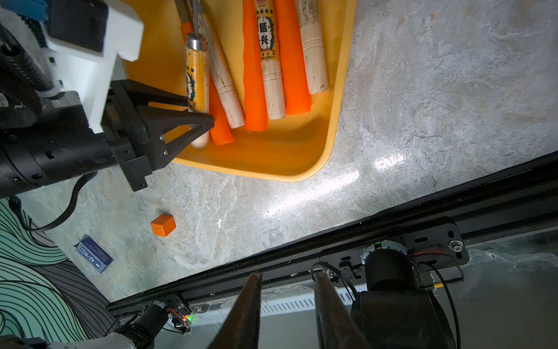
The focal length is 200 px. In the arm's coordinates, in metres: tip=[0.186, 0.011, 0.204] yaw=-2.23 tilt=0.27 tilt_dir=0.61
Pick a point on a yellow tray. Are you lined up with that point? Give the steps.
Yellow tray: pixel (285, 154)
Spot straight below the gripper: (316, 176)
Gap right in the image ≈ -0.045 m
Gap up in the image ≈ 0.006 m
Image right, in the arm's axes = (cos(yaw), sin(yaw)) = (cos(-2.23), sin(-2.23)) = (-0.612, -0.790)
Image up, in the arm's axes = (-sin(yaw), cos(yaw)) = (0.790, -0.612)
Move = gap right * image right + gap up * image up = -0.045 * (-0.612, -0.790) + 0.006 * (0.790, -0.612) = (0.032, 0.032) m
New position = tip + move = (0.186, 0.011) + (0.032, 0.032) = (0.218, 0.043) m
Distance to move = sqrt(0.032^2 + 0.032^2) = 0.045 m
Lined up (within 0.02 m)? 0.045 >= 0.02, so no
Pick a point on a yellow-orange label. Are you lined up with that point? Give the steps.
Yellow-orange label: pixel (196, 57)
Spot straight below the gripper: (316, 176)
Gap right in the image ≈ -0.134 m
Gap up in the image ≈ 0.110 m
Image right, in the arm's axes = (cos(yaw), sin(yaw)) = (cos(-2.23), sin(-2.23)) = (-0.612, -0.790)
Image up, in the arm's axes = (-sin(yaw), cos(yaw)) = (0.790, -0.612)
Move = gap right * image right + gap up * image up = -0.134 * (-0.612, -0.790) + 0.110 * (0.790, -0.612) = (0.169, 0.039) m
New position = tip + move = (0.186, 0.011) + (0.169, 0.039) = (0.355, 0.050) m
Distance to move = sqrt(0.169^2 + 0.039^2) = 0.173 m
Lined up (within 0.02 m)? 0.173 >= 0.02, so no
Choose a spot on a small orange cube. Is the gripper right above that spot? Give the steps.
Small orange cube: pixel (163, 224)
Spot straight below the gripper: (316, 176)
Gap right in the image ≈ -0.298 m
Gap up in the image ≈ -0.152 m
Image right, in the arm's axes = (cos(yaw), sin(yaw)) = (cos(-2.23), sin(-2.23)) = (-0.612, -0.790)
Image up, in the arm's axes = (-sin(yaw), cos(yaw)) = (0.790, -0.612)
Move = gap right * image right + gap up * image up = -0.298 * (-0.612, -0.790) + (-0.152) * (0.790, -0.612) = (0.062, 0.328) m
New position = tip + move = (0.186, 0.011) + (0.062, 0.328) = (0.248, 0.339) m
Distance to move = sqrt(0.062^2 + 0.328^2) = 0.334 m
Lined up (within 0.02 m)? 0.334 >= 0.02, so no
